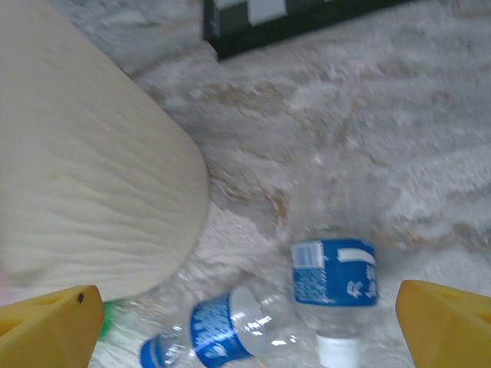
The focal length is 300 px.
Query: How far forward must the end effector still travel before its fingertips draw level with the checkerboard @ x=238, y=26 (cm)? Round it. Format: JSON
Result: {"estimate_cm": 31}
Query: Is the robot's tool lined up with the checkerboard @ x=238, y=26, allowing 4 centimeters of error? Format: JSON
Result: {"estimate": false}
